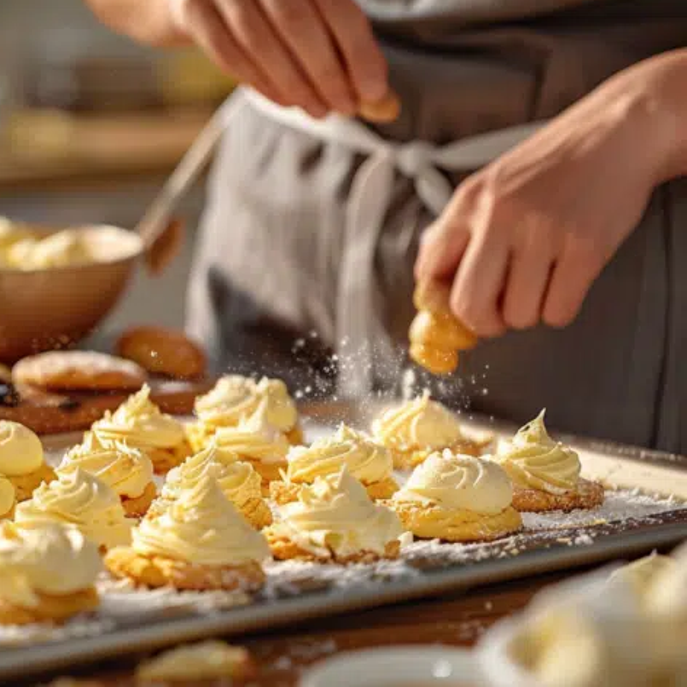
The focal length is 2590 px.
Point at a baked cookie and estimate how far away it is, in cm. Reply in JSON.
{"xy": [77, 371], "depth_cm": 148.2}
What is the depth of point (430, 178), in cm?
151.8
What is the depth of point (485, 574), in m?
1.15
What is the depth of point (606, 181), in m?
1.36
